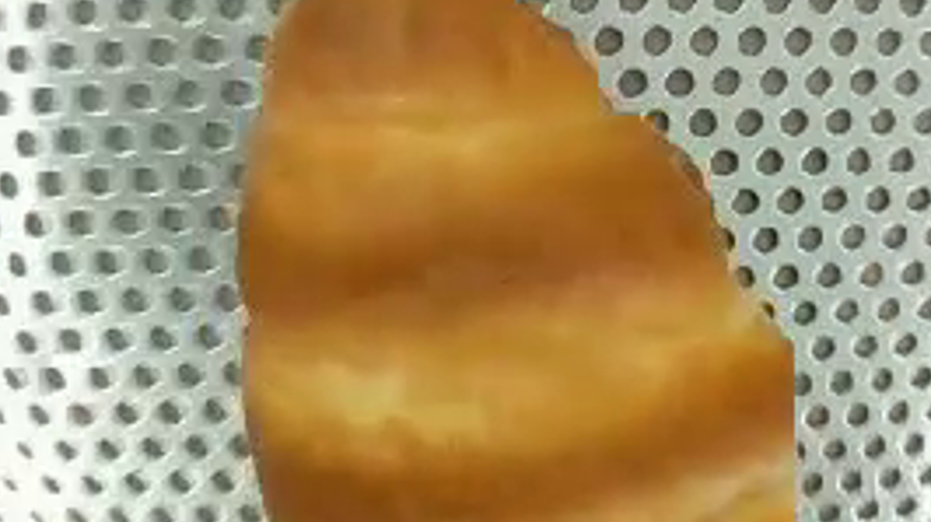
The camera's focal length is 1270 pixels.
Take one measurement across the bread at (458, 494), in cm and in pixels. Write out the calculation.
True span ≈ 4.8 cm
Opposite edges: (268, 504), (792, 479)
Span in the image = sqrt((792 - 268)^2 + (504 - 479)^2) = 525 px
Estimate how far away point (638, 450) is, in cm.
10.7
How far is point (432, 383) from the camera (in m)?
0.104
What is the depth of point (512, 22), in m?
0.113
